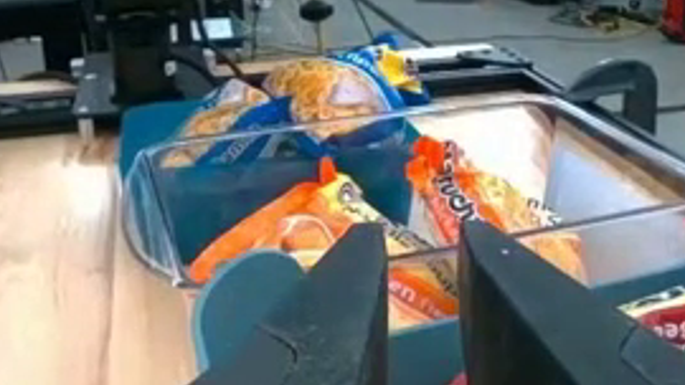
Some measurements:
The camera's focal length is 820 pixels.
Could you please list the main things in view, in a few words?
Noodle packets, a clear-sided bin, gripper fingers, a wooden tabletop

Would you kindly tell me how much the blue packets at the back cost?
Can't tell the price from the photo.

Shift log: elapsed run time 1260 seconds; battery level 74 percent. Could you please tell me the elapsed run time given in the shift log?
1260 seconds

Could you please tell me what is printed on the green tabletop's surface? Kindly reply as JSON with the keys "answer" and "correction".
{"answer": null, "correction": "The tabletop isn't green; it is a light wood colour."}

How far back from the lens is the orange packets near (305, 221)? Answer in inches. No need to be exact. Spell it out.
sixteen inches

